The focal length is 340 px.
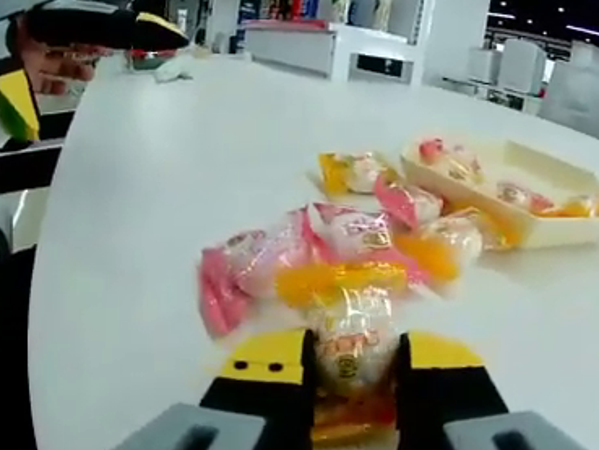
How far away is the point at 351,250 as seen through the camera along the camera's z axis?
0.15 metres

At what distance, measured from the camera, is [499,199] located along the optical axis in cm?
20.2

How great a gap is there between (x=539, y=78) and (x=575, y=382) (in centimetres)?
267.9

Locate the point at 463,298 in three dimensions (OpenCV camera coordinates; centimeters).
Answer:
(8.0, 3.9, 15.6)

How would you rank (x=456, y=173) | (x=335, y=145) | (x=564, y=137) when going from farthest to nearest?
(x=564, y=137) > (x=335, y=145) > (x=456, y=173)

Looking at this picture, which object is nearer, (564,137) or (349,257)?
(349,257)

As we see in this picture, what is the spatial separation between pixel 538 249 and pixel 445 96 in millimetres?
864

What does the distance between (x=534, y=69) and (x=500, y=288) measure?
251.6cm

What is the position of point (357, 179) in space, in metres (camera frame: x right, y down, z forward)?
(0.042, -0.033, 0.245)

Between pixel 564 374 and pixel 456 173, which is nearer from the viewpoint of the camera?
pixel 564 374

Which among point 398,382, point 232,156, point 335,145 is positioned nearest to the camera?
point 398,382

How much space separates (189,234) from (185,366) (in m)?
0.09

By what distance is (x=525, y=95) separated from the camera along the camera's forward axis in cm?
192.2

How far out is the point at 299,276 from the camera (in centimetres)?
12.4

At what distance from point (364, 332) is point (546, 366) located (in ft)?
0.29

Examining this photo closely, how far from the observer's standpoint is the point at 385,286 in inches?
4.63

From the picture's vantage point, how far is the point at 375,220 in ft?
0.56

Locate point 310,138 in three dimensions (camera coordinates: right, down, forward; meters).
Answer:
(0.012, -0.096, 0.376)

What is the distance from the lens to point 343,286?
0.381ft

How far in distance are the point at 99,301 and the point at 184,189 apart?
0.12 meters

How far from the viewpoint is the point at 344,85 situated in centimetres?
83.5

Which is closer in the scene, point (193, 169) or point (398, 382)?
point (398, 382)

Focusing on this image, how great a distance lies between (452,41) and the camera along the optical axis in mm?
2578
